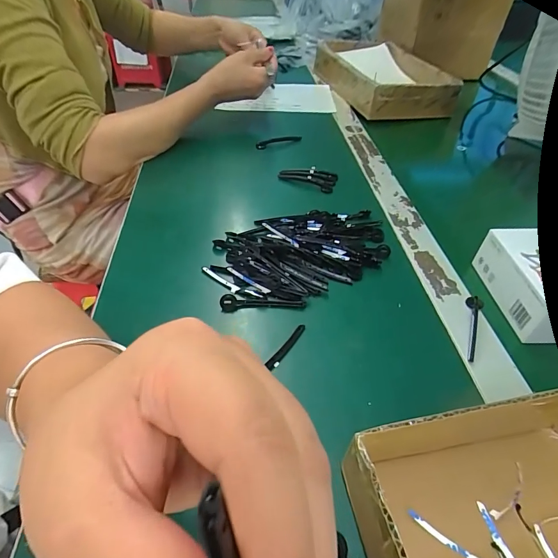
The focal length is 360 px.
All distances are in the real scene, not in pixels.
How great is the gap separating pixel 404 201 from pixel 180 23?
23.23 inches

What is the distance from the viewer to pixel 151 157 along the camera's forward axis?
493 millimetres

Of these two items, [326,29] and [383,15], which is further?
[326,29]

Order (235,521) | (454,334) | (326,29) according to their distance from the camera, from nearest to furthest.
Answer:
(235,521), (454,334), (326,29)

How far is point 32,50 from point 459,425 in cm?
54.9

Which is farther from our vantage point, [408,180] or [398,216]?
[408,180]

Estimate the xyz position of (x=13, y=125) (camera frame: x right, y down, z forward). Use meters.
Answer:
(-0.371, -0.214, 0.508)

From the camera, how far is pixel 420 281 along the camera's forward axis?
350 mm

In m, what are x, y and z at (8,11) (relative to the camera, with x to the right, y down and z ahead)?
(-0.288, -0.285, 0.387)

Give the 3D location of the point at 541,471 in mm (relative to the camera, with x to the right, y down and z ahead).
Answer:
(162, 119, 225)

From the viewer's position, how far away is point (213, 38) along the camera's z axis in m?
0.684

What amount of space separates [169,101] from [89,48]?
20.7 centimetres

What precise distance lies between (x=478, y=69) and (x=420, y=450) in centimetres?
90.8

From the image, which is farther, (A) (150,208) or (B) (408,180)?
(B) (408,180)

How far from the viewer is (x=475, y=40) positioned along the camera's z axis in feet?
2.480

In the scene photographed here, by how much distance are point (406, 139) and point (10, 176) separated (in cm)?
68.8

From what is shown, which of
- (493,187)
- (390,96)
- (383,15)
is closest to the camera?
(390,96)

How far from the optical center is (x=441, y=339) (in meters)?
0.303

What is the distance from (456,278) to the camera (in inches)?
13.92

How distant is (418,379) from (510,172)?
21.52 inches

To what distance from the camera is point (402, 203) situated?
0.443 meters

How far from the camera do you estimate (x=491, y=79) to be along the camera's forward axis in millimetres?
866

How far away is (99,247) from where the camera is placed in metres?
0.672
